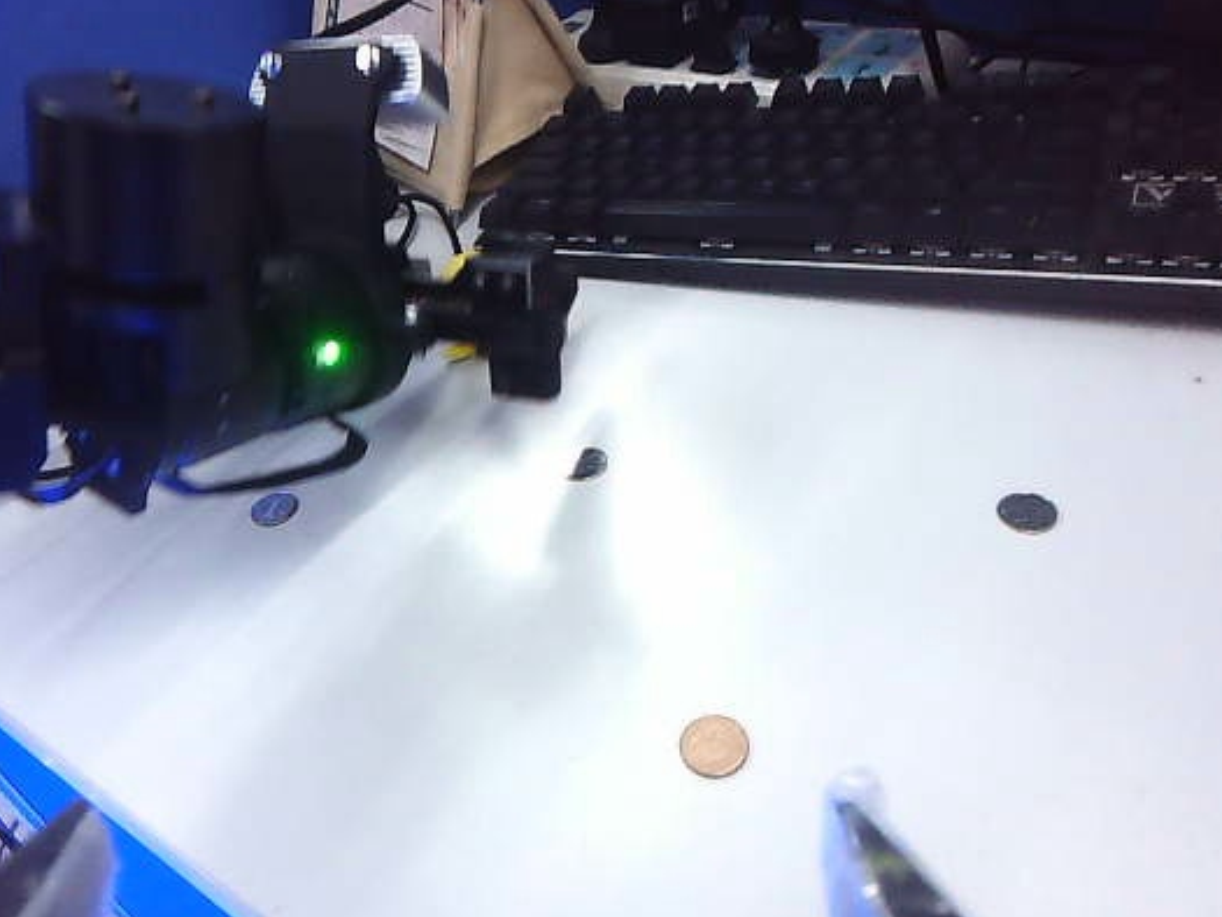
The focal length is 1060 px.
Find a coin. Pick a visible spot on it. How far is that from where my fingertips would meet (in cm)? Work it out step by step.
Where the fingertips would meet: pixel (463, 811), depth ≈ 9.6 cm
Coin: pixel (713, 743), depth ≈ 31.4 cm
Forward = object depth - fingertip depth = 31.4 - 9.6 = 21.8 cm
Right of the fingertips ≈ 5.3 cm
Down from the fingertips ≈ 6.5 cm
Total distance = sqrt(forward^2 + right^2 + down^2) = sqrt(21.8^2 + 5.3^2 + 6.5^2) = 23.4 cm
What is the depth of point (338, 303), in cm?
35.4
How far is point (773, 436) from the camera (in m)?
0.414
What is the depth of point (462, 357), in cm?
49.9
